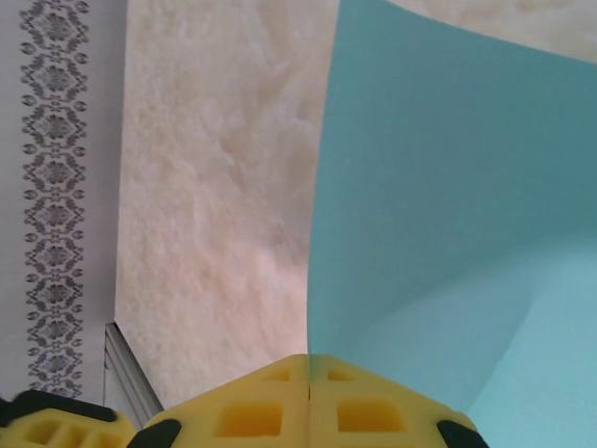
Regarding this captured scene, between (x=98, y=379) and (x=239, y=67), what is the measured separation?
0.589 m

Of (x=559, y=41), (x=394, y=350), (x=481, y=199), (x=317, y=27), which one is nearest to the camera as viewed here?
(x=559, y=41)

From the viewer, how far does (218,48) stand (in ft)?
1.030

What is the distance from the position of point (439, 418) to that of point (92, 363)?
70.5 centimetres

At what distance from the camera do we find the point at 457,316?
0.544 feet

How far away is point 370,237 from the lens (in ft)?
0.654

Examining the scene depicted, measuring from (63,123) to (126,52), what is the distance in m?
0.123

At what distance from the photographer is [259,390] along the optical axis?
7.3cm

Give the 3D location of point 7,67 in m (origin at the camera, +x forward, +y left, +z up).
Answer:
(0.476, 0.336, 0.182)

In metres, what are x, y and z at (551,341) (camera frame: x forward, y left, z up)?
(0.138, -0.088, -0.041)

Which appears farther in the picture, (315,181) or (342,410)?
(315,181)

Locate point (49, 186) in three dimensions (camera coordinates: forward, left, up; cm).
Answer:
(53.8, 32.5, 4.9)

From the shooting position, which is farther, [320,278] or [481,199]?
[320,278]

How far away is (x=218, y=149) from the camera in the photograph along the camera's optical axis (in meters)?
0.322

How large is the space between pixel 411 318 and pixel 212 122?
22.5cm

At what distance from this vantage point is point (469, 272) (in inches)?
6.33

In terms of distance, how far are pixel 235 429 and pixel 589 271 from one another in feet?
0.396

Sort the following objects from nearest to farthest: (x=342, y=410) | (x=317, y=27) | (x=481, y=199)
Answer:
(x=342, y=410) → (x=481, y=199) → (x=317, y=27)

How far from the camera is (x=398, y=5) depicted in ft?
0.595

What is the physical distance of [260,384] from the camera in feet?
0.248

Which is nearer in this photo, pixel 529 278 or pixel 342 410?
pixel 342 410

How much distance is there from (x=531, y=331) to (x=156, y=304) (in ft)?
1.288

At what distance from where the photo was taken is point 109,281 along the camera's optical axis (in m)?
0.618
